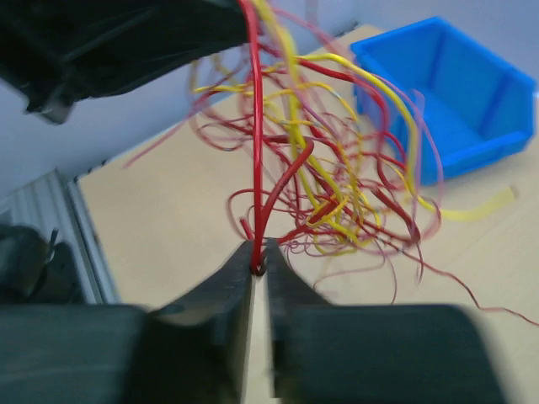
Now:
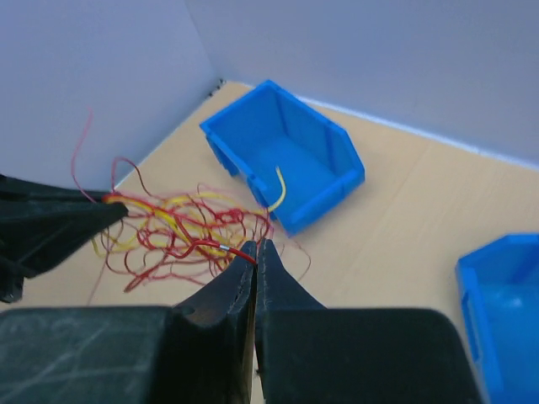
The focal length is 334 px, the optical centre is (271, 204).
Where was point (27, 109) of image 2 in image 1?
out of view
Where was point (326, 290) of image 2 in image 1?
[453, 250]
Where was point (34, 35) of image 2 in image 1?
out of view
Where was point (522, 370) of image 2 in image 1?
out of view
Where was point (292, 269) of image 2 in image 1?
[416, 219]
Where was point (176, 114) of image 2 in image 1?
[303, 43]
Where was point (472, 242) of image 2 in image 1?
out of view
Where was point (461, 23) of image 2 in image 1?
out of view
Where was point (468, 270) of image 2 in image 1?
out of view
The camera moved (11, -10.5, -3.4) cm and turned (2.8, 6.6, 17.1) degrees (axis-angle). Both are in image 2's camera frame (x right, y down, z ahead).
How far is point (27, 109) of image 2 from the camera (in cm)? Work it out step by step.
Same point in image 1: out of view, so can't triangulate
Depth by eye ≈ 56.6 cm
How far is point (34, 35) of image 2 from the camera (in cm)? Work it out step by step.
Same point in image 1: out of view, so can't triangulate
Depth by eye ≈ 53.4 cm
